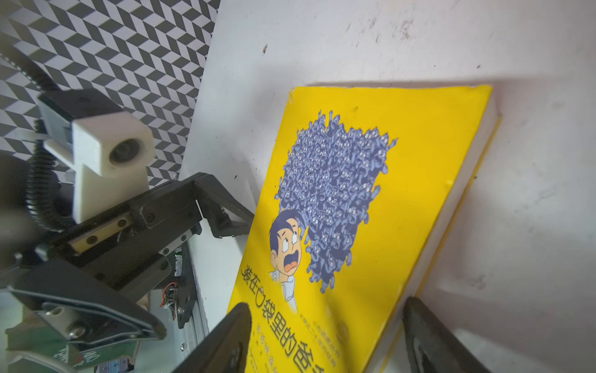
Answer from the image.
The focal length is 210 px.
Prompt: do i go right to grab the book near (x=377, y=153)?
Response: yep

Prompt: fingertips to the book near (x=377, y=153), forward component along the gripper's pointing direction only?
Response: 34 millimeters

